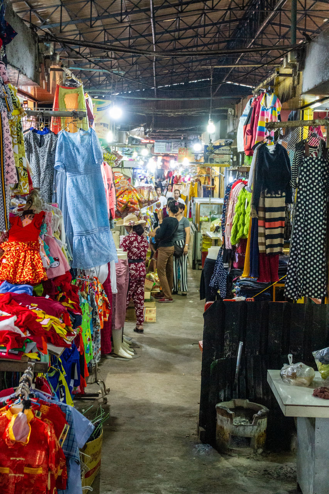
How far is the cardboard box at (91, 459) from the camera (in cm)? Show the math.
Edge pixels: (102, 431), (83, 486)
Actual span ≈ 38.2 cm
Apparent span = √((102 - 83)² + (486 - 431)²) = 58 px
Focal length ≈ 470 px
Distance = focal length · actual span / apparent span = 470 · 38.2 / 58 = 309.6 cm
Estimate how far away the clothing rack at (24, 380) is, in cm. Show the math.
Edge pixels: (30, 362), (21, 399)
Actual span ≈ 18.6 cm
Apparent span = √((30 - 21)² + (399 - 362)²) = 38 px
Distance = focal length · actual span / apparent span = 470 · 18.6 / 38 = 230.1 cm
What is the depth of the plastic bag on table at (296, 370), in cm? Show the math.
Edge pixels: (283, 365), (311, 383)
Actual span ≈ 23.2 cm
Apparent span = √((311 - 283)² + (383 - 365)²) = 33 px
Distance = focal length · actual span / apparent span = 470 · 23.2 / 33 = 330.4 cm
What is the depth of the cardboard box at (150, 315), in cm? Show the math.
Edge pixels: (150, 307), (150, 322)
Actual span ≈ 26.3 cm
Apparent span = 322 - 307 = 15 px
Distance = focal length · actual span / apparent span = 470 · 26.3 / 15 = 824.1 cm
